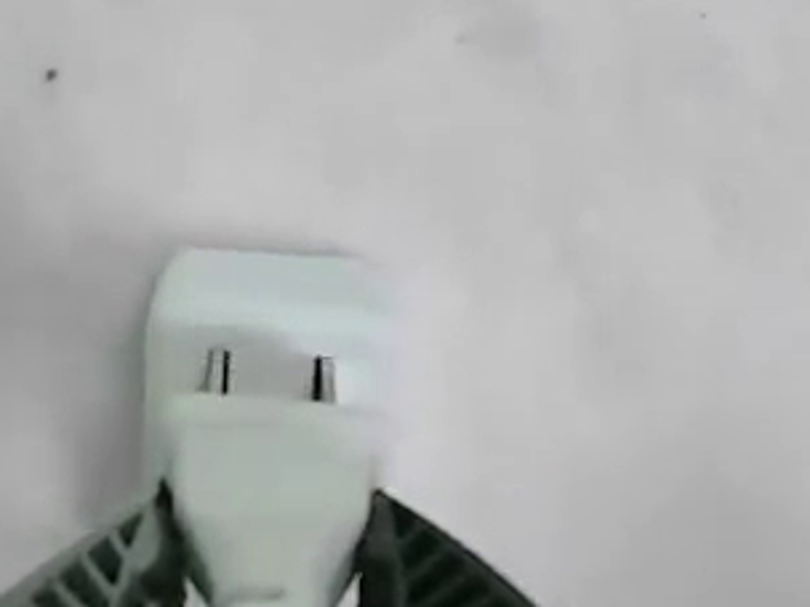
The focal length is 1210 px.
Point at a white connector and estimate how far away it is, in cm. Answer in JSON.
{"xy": [265, 456], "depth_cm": 12.6}
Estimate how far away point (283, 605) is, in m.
0.11
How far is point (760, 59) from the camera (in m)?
0.13
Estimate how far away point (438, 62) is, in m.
0.14
